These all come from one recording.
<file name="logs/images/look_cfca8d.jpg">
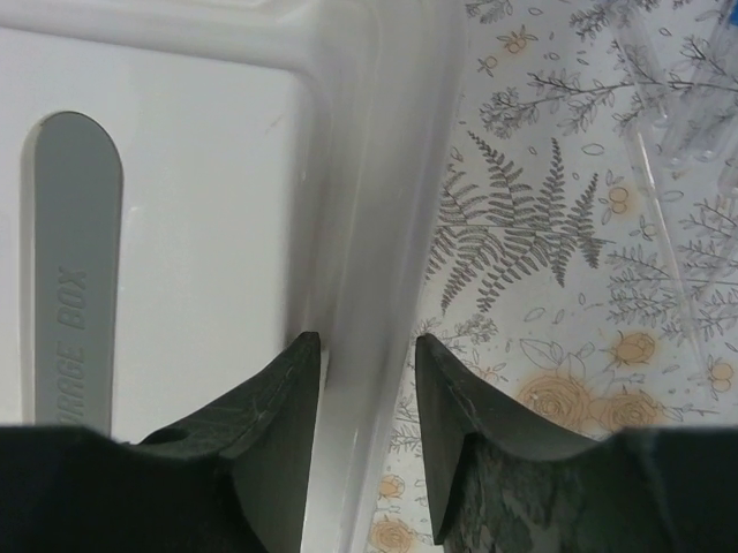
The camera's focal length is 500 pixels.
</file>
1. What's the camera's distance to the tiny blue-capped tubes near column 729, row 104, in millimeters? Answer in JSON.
{"result_mm": 234}
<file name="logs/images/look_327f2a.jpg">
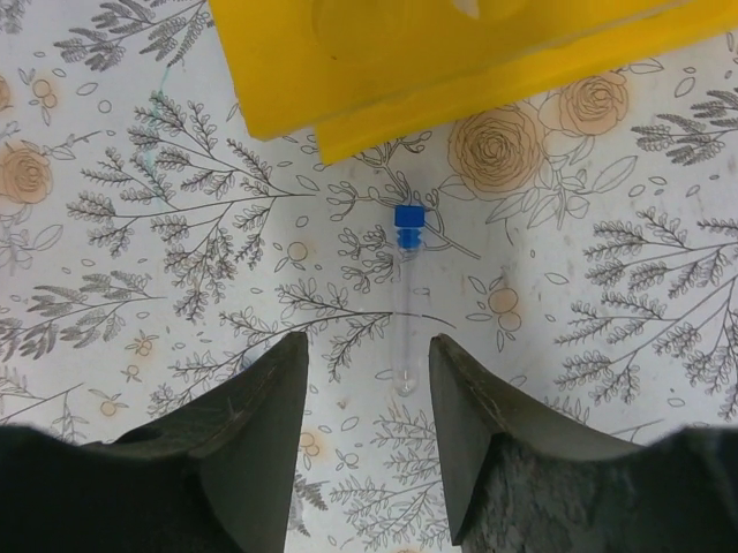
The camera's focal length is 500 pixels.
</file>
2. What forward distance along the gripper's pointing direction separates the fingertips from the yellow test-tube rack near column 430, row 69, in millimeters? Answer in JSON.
{"result_mm": 36}
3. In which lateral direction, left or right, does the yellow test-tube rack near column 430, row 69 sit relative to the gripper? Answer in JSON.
{"result": "right"}
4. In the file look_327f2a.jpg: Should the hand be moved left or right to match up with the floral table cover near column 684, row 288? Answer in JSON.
{"result": "right"}
